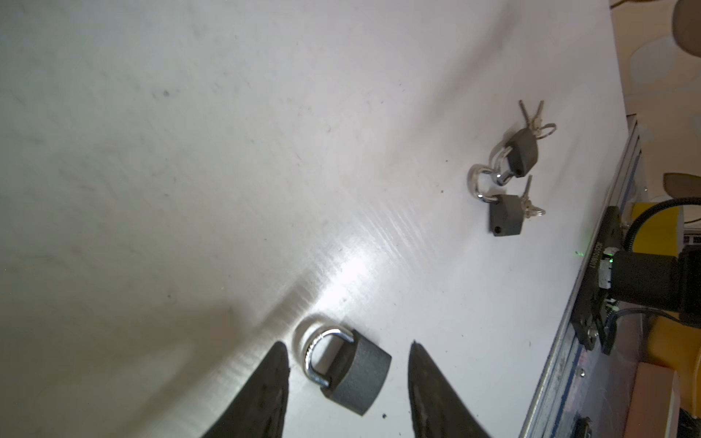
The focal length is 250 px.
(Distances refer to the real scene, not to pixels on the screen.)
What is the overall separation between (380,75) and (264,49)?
0.064 m

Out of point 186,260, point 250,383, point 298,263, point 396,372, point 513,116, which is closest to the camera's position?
point 250,383

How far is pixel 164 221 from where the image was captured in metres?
0.090

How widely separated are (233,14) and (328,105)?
0.050m

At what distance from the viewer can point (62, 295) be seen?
77 millimetres

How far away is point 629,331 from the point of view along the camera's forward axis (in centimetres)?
45.0

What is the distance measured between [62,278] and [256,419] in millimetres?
75

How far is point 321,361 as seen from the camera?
0.125 metres

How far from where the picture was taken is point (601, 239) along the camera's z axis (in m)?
0.340

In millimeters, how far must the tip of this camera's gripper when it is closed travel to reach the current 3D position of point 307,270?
43

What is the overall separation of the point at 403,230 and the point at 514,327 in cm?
16.9

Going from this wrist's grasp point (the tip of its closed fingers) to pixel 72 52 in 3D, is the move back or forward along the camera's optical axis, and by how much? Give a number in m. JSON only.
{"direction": "back", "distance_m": 0.017}

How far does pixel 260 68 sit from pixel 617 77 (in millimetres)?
543

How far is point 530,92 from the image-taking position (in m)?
0.232

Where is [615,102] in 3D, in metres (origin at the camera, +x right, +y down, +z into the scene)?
(0.410, -0.168, 0.376)

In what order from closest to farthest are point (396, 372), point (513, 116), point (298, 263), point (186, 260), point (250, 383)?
point (250, 383) → point (186, 260) → point (298, 263) → point (396, 372) → point (513, 116)

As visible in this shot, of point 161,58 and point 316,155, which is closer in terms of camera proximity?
point 161,58

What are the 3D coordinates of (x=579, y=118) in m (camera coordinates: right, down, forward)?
(0.283, -0.115, 0.300)

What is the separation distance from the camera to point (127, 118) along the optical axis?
84 millimetres

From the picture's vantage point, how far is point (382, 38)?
5.47 inches

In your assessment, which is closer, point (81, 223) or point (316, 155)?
point (81, 223)

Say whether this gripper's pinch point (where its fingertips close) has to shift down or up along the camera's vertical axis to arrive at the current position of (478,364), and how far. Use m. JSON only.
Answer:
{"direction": "down", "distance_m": 0.061}

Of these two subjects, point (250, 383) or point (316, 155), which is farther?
point (316, 155)

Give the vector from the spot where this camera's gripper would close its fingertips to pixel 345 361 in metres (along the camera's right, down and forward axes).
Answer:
(-0.002, 0.016, 0.028)

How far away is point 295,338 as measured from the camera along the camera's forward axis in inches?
4.64

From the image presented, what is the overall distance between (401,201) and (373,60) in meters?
0.077

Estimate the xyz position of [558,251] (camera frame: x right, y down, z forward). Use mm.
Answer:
(239, 35, 279)
